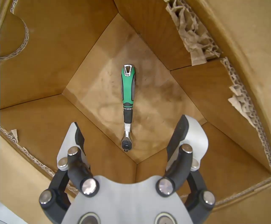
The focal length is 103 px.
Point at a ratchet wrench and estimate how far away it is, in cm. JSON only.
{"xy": [128, 91], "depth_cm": 20.7}
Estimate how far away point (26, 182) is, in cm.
13.4
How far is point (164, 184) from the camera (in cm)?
6.1
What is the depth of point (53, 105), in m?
0.220
